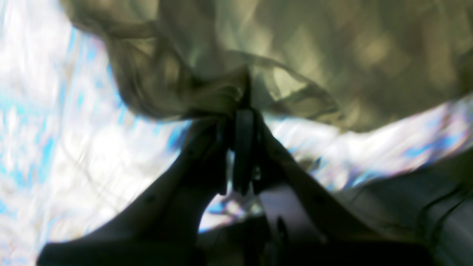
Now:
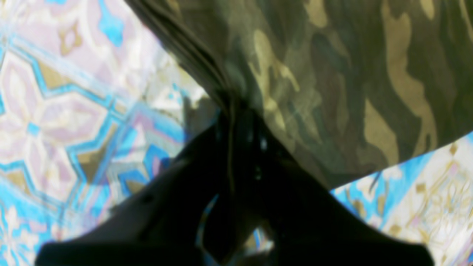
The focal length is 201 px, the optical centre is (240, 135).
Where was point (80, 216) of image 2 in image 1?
[69, 135]
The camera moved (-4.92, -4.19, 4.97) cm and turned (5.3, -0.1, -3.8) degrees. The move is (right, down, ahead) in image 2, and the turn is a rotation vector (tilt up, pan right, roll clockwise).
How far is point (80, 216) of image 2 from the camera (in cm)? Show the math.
Match in image 1: (69, 135)
Lens distortion: small
Without the rotation = (69, 135) rotated by (-5.3, 0.1, 3.8) degrees = (69, 142)
Disparity in y = 142 − 216 = -74 px
Pixels from centre = 142 − 135 = 7 px
Depth = (focal length × move down − pixels from centre × move ahead) ÷ disparity = (201 × (-4.19) − 7 × 4.97) ÷ (-74) = (-842.19 − 34.79) ÷ (-74) = -876.98 ÷ (-74) = 11.9 cm
